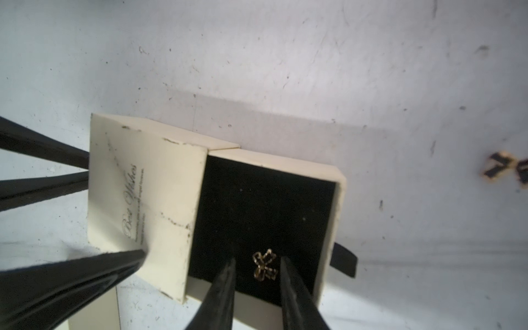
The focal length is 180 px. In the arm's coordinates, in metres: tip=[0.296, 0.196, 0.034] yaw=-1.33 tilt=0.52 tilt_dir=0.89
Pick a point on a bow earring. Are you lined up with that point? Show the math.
Bow earring: at (264, 264)
Spot straight below the gripper: (259, 266)
Error right in the picture ≈ 0.002 m
Error up in the picture ≈ 0.001 m
Picture right, in the arm's axes = (cos(yaw), sin(yaw)) = (cos(-1.33), sin(-1.33)) = (0.238, -0.971)
Picture up, in the arm's axes = (-sin(yaw), cos(yaw)) = (0.971, 0.238)
Move = error right × picture right + error up × picture up = 0.002 × (0.238, -0.971) + 0.001 × (0.971, 0.238) = (0.001, -0.002) m
Goal = tip + move = (0.296, 0.196) + (0.001, -0.002) = (0.297, 0.194) m
Distance to move = √(0.001² + (-0.002)²) = 0.002 m
Lined up (within 0.02 m)? 0.002 < 0.02, so yes
